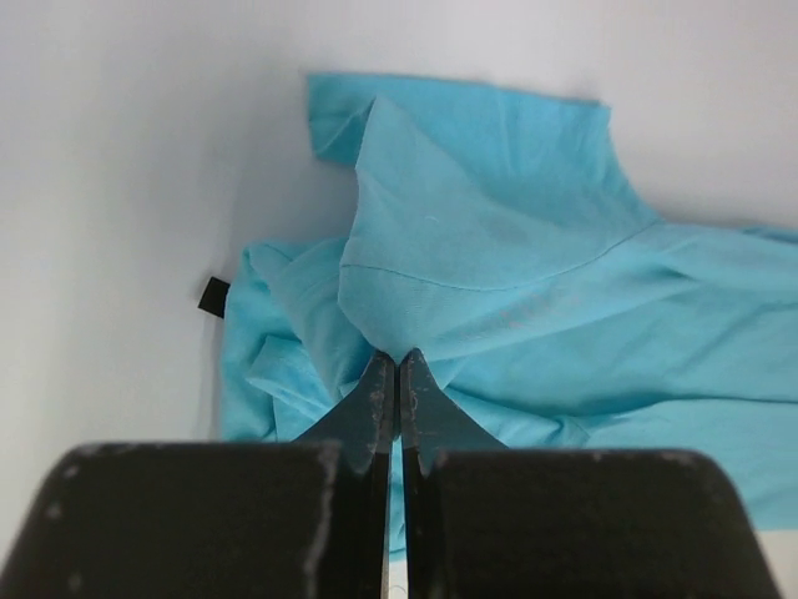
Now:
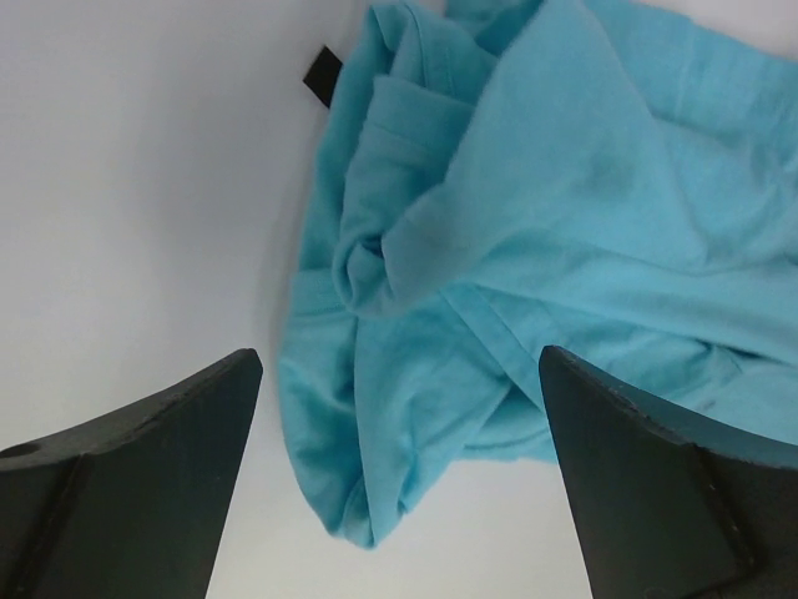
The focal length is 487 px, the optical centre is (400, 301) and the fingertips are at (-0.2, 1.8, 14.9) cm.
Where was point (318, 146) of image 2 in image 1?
[221, 353]
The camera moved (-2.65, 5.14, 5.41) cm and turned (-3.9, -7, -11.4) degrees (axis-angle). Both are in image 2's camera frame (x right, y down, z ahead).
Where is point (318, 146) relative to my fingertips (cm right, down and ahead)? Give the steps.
Same point in image 1: (221, 353)
Lens distortion: small
Corrected for the turn = (221, 353) rotated by (3.9, 7, 11.4) degrees = (283, 289)
Shift in y = 289 - 146 = 143 px
Pixels from centre = 289 - 301 = -12 px
Depth = (focal length × move down - pixels from centre × move ahead) / shift = (487 × 5.14 - (-12) × 5.41) / 143 = (2503.18 - (-64.92)) / 143 = 2568.1 / 143 = 18.0 cm
Right of the camera = (x - centre x) × depth / focal length = (318 - 400) × 18.0 / 487 = -3.0 cm
Down from the camera = (y - centre y) × depth / focal length = (146 - 301) × 18.0 / 487 = -5.7 cm
From the fingertips = (right, down, depth) - fingertips = (-3.0, -5.7, 18.0) - (-0.2, 1.8, 14.9) = (-2.8, -7.5, 3.1) cm
Between the fingers? no
